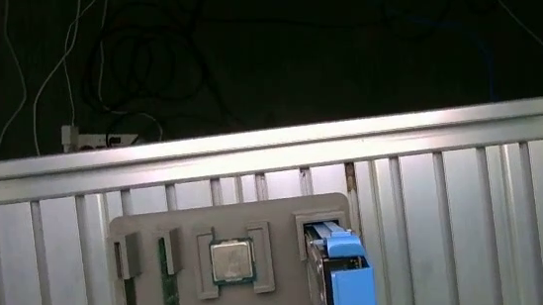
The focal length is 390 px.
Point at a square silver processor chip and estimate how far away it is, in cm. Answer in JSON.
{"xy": [231, 255], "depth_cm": 32.4}
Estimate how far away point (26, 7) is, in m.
1.173
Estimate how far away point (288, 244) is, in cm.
33.6
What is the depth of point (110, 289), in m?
0.341
